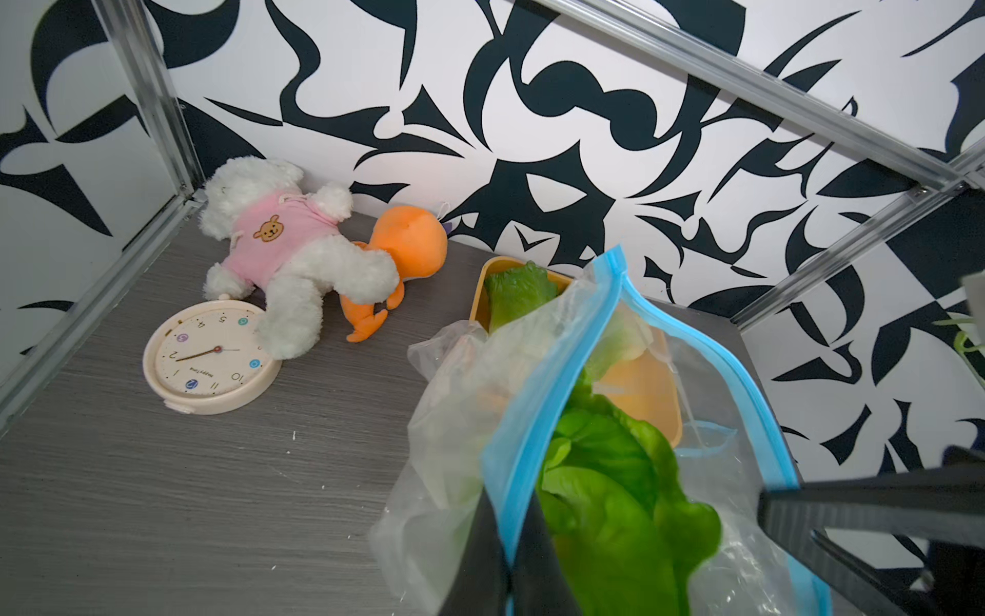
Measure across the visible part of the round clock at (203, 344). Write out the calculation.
True span ~ 12.7 cm
Edge pixels: (190, 307), (228, 411)
Span in the image = sqrt((228 - 190)**2 + (411 - 307)**2) = 111 px
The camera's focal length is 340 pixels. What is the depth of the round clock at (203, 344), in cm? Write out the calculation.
Distance from the camera = focal length * true span / span in the image = 340 * 12.7 / 111 = 38.9 cm
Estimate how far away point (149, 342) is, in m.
0.370
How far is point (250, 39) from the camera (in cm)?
44.0
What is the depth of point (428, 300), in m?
0.575
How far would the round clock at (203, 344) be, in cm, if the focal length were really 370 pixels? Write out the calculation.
Distance from the camera = focal length * true span / span in the image = 370 * 12.7 / 111 = 42.3 cm
